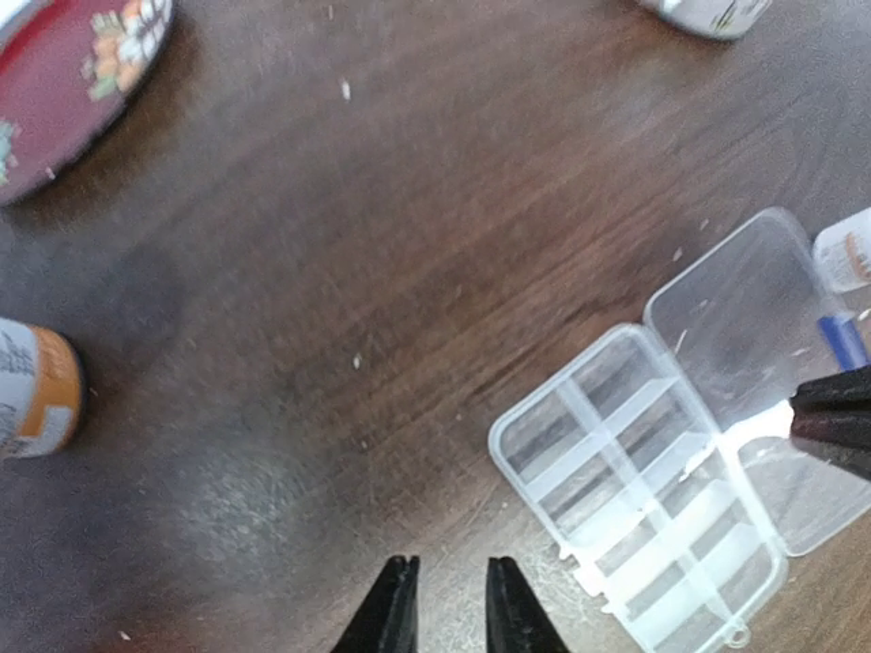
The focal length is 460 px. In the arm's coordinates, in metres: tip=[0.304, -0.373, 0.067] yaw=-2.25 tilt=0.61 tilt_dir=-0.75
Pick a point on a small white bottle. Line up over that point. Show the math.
Small white bottle: at (841, 245)
Going straight down, the gripper lands at: (444, 524)
Error right in the image ≈ 0.179 m
Error up in the image ≈ 0.105 m
Image right, in the arm's axes = (cos(yaw), sin(yaw)) = (cos(-2.25), sin(-2.25)) = (-0.628, -0.778)
Image up, in the arm's axes = (-sin(yaw), cos(yaw)) = (0.778, -0.628)
Move = error right · image right + error up · image up = 0.179 · (-0.628, -0.778) + 0.105 · (0.778, -0.628) = (-0.031, -0.205) m
Goal = tip + move = (0.304, -0.373) + (-0.031, -0.205) = (0.273, -0.578) m
Length of the move = √((-0.031)² + (-0.205)²) = 0.207 m
Lined up to begin with (within 0.02 m)? 0.207 ≥ 0.02, so no
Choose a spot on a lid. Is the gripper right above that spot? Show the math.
Lid: at (736, 320)
Going straight down, the gripper lands at: (444, 524)
Error right in the image ≈ 0.121 m
Error up in the image ≈ 0.073 m
Image right, in the arm's axes = (cos(yaw), sin(yaw)) = (cos(-2.25), sin(-2.25)) = (-0.628, -0.778)
Image up, in the arm's axes = (-sin(yaw), cos(yaw)) = (0.778, -0.628)
Move = error right · image right + error up · image up = 0.121 · (-0.628, -0.778) + 0.073 · (0.778, -0.628) = (-0.019, -0.140) m
Goal = tip + move = (0.304, -0.373) + (-0.019, -0.140) = (0.285, -0.513) m
Length of the move = √((-0.019)² + (-0.140)²) = 0.141 m
Lined up (within 0.02 m)? 0.141 ≥ 0.02, so no
